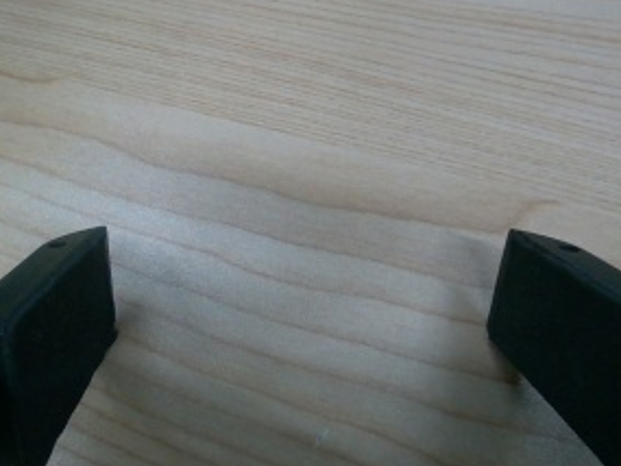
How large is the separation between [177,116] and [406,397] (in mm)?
89

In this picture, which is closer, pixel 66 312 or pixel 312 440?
pixel 66 312

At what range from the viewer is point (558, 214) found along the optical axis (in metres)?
0.121

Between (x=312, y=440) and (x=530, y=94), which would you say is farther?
(x=530, y=94)

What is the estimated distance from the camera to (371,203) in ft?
0.384

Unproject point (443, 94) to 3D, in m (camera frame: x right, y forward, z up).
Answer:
(0.036, 0.136, 0.038)

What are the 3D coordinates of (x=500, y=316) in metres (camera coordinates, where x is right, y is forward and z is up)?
(0.037, 0.097, -0.016)

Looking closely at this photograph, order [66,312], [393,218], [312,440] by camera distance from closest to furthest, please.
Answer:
[66,312] → [312,440] → [393,218]

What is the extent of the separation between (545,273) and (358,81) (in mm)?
78

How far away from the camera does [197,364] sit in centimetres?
9.5

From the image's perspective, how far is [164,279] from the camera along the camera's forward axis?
0.103 metres

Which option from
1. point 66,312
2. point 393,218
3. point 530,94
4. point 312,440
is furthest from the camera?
point 530,94

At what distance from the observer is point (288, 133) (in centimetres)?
12.5

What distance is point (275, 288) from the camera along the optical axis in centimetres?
10.4

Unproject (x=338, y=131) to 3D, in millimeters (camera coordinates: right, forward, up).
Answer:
(7, 127, 27)

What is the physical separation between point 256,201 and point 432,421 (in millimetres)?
61

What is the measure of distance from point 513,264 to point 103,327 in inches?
2.98

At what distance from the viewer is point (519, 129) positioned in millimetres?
132

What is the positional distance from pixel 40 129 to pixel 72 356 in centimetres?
7.4

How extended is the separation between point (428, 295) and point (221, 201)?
0.171 ft

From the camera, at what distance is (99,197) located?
11.0cm

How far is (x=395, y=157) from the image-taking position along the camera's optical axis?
0.408 ft

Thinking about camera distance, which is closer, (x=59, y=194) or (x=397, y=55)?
(x=59, y=194)
